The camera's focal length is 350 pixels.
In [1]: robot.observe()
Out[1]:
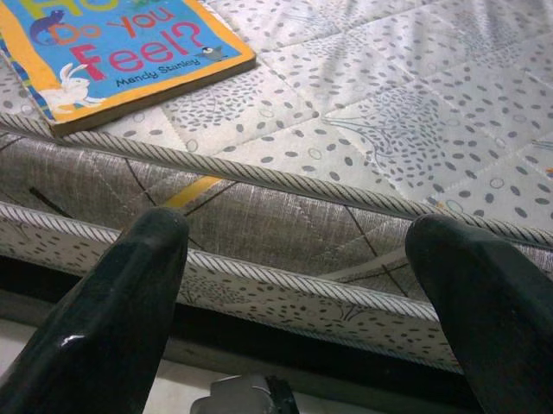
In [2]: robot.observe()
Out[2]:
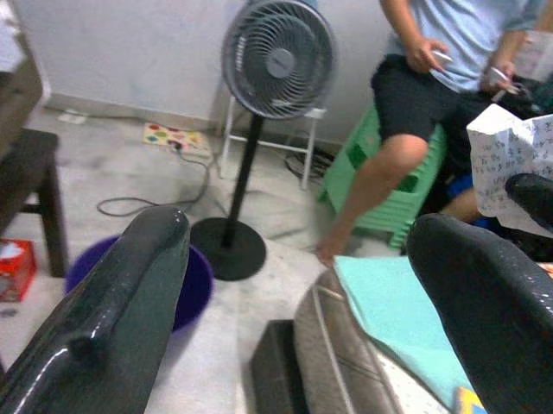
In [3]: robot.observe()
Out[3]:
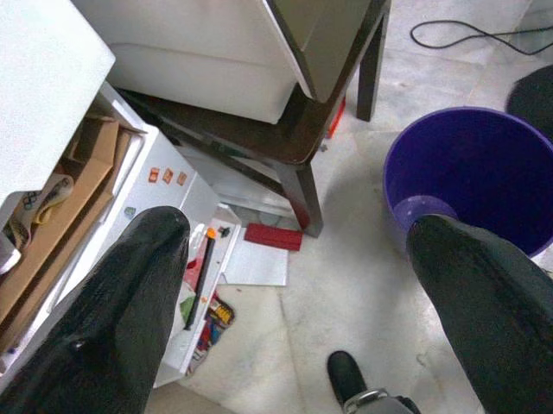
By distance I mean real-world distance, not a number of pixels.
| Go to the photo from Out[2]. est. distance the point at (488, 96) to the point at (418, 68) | 12.0 in |
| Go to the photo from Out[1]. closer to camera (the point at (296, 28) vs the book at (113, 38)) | the book at (113, 38) |
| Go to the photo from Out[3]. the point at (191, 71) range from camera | 15.5 in |
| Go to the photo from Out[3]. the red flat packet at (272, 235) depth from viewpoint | 32.8 in |
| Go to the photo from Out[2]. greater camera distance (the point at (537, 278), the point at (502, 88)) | the point at (502, 88) |
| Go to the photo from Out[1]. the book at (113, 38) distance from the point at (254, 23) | 5.3 in |
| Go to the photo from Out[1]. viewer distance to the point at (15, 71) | 10.2 in |
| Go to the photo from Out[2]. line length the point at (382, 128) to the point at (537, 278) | 41.4 in |
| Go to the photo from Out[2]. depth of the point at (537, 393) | 2.4 in |
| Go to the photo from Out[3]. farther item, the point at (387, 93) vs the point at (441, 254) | the point at (387, 93) |
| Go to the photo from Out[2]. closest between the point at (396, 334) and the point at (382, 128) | the point at (396, 334) |
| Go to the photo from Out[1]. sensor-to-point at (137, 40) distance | 11.7 in |
